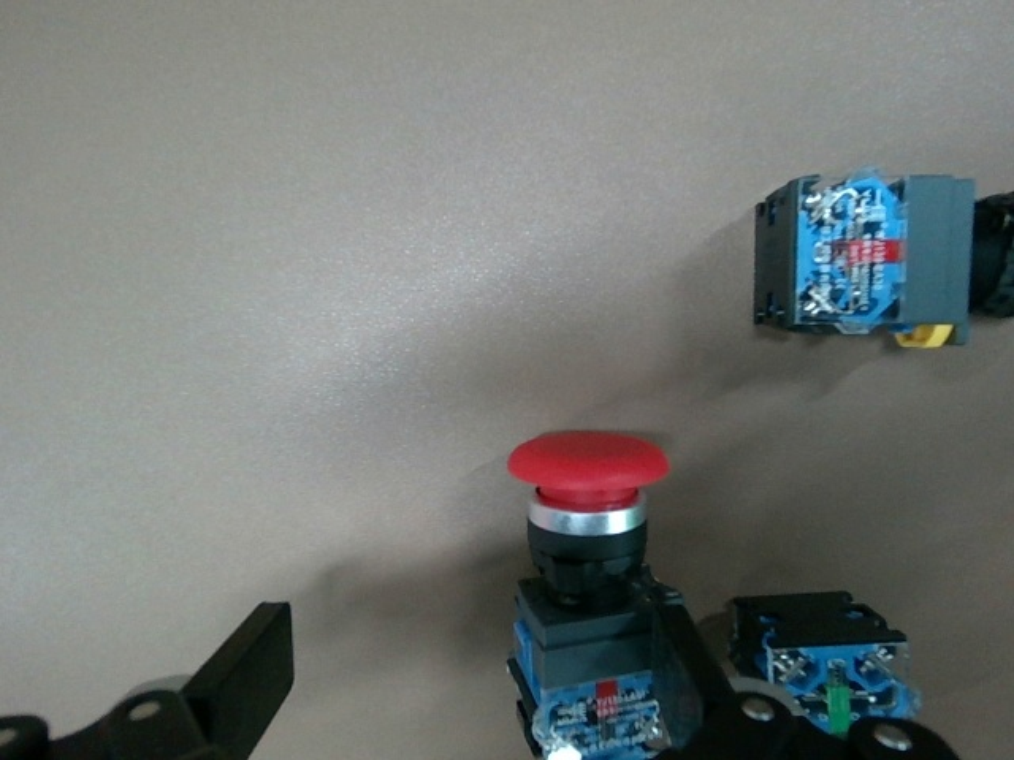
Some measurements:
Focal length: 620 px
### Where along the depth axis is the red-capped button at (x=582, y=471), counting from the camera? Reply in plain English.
I'd estimate 14.3 cm.

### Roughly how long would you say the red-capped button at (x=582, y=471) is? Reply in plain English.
It's 3.9 cm long.

